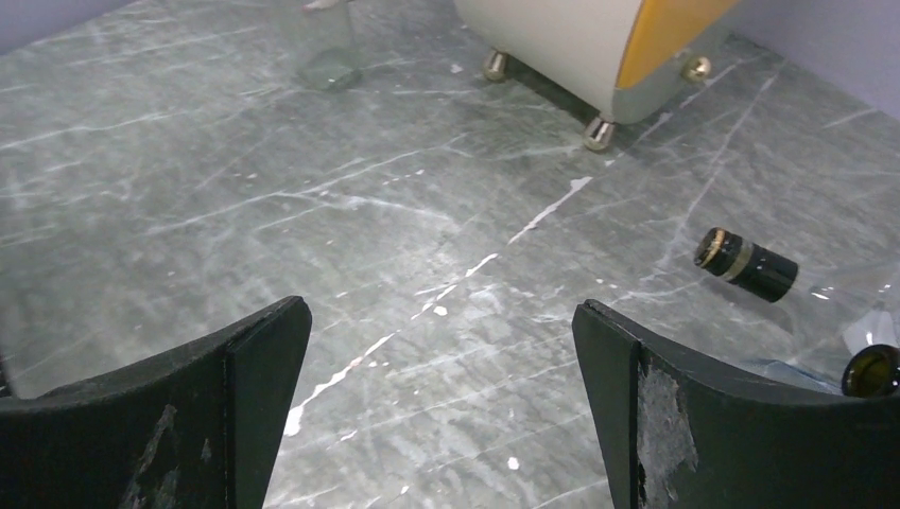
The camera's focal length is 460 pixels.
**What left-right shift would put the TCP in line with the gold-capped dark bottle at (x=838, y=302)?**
Best guess: 11.3 inches to the right.

